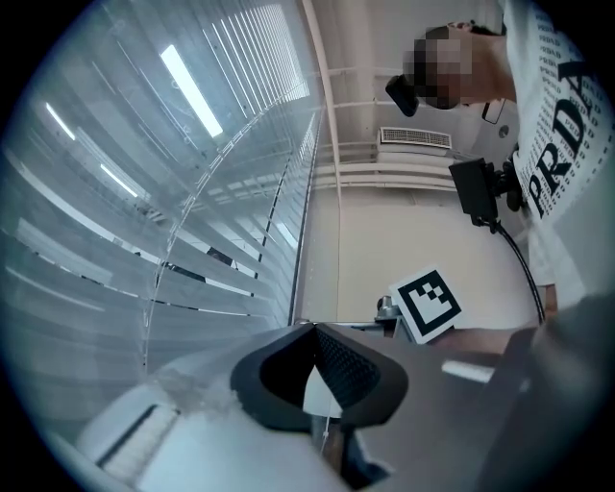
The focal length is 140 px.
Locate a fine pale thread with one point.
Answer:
(327, 423)

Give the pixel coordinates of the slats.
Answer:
(144, 240)

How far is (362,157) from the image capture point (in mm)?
1672

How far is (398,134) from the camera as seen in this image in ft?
3.841

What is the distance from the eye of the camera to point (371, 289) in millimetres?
1338

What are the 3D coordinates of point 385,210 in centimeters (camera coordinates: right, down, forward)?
(95.1, -44.6, 167.8)

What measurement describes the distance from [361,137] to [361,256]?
4.910ft

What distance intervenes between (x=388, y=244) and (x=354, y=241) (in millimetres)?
391

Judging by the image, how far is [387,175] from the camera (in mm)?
1455

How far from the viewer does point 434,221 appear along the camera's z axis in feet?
4.926

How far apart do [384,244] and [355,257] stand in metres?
0.371

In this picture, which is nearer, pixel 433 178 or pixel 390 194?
pixel 433 178

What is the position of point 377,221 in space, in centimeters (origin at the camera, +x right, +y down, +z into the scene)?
(80.1, -29.7, 163.2)

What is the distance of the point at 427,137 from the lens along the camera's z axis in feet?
3.639

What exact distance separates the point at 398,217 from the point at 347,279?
3.297 feet

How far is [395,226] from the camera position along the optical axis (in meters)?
1.567

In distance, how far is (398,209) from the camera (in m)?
1.656

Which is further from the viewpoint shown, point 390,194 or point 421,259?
point 390,194
